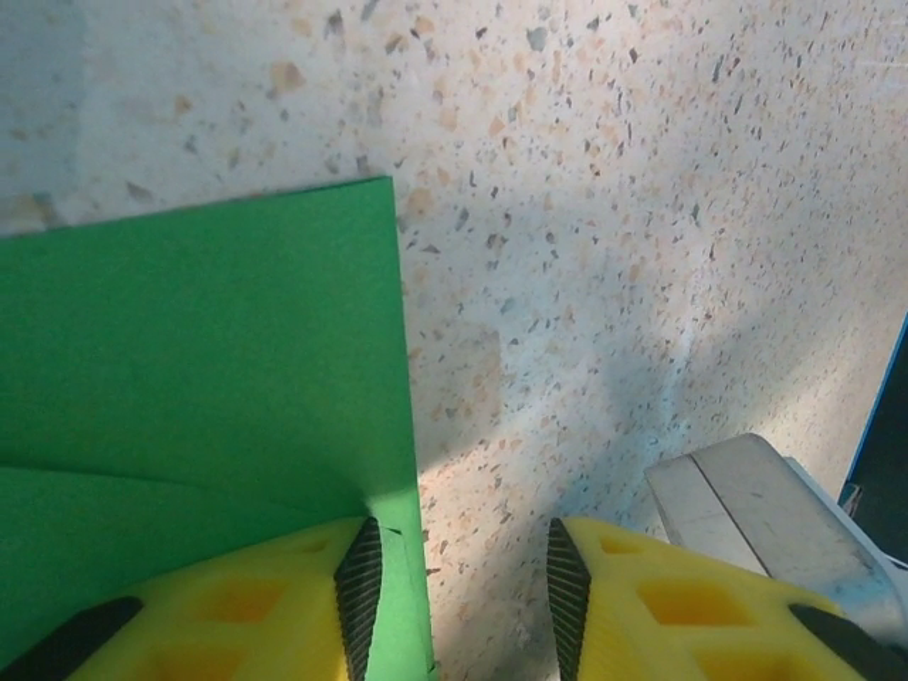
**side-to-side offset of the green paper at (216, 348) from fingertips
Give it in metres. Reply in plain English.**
About 0.03 m to the left, I think.

